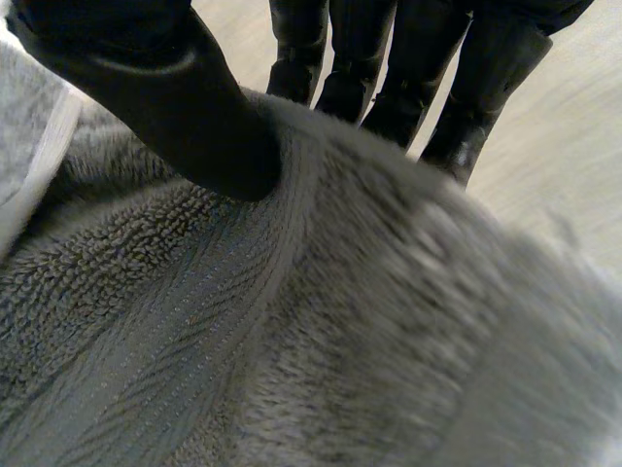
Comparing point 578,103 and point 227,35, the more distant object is point 227,35.
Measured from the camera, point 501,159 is forty-nine centimetres away.
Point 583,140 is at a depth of forty-six centimetres.
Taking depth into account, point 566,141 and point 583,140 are two centimetres apart.
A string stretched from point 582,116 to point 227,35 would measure fifty-one centimetres.
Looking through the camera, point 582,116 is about forty-six centimetres away.
